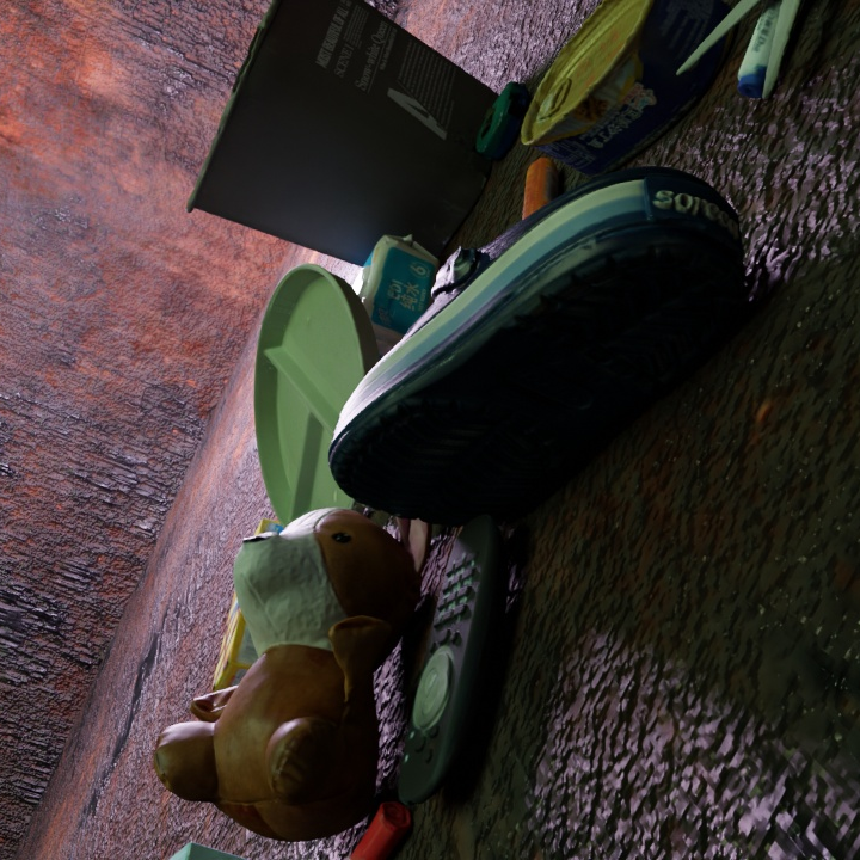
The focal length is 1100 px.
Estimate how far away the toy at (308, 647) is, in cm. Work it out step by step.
Endpoints: (370, 518), (239, 824)
Real size ≈ 18.2 cm
Apparent size = √((370 − 239)² + (824 − 518)²) = 333 px
Depth = focal length × real size / apparent size = 1100 × 18.2 / 333 = 60.1 cm
